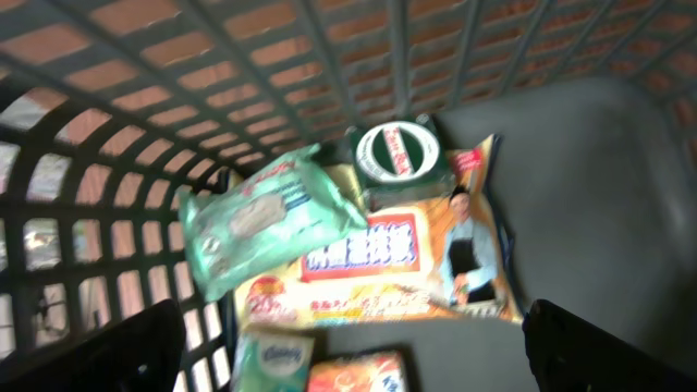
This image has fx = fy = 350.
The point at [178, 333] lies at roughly 9.7 cm from the camera.
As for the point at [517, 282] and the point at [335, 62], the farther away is the point at [517, 282].
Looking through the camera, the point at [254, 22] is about 13.4 cm away.
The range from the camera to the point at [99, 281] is 19.3 cm.
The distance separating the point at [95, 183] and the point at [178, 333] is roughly 13.9 cm.
